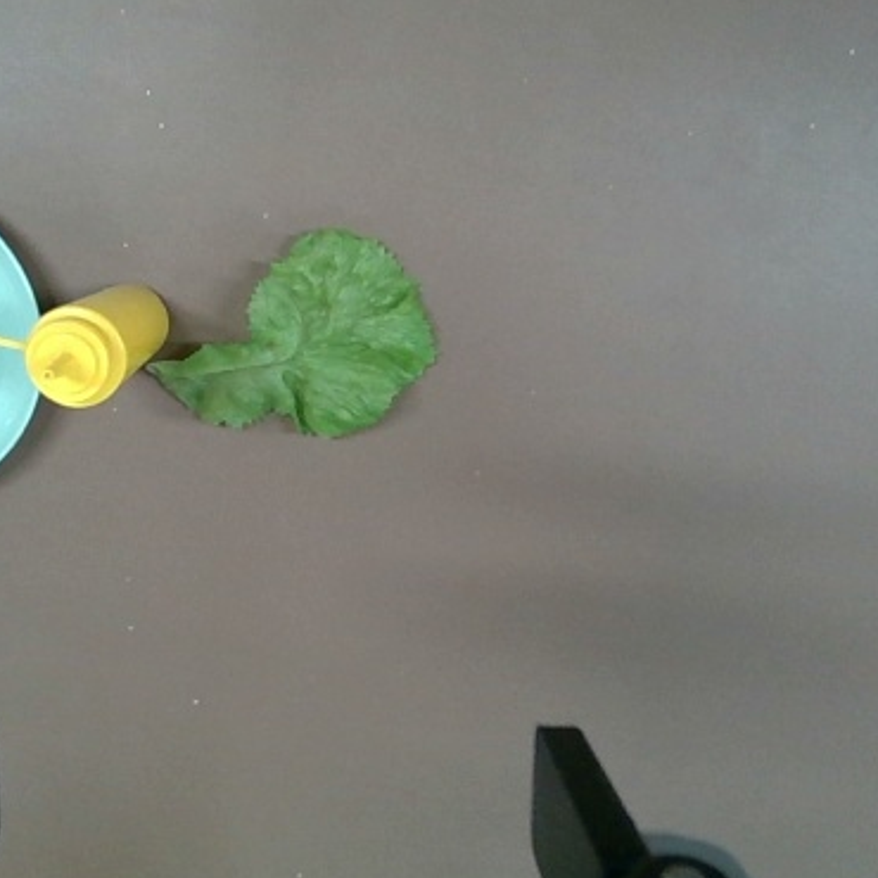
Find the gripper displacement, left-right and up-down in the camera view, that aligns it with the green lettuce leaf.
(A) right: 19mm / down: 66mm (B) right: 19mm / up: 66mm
B
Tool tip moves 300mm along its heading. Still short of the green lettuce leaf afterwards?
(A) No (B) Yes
B
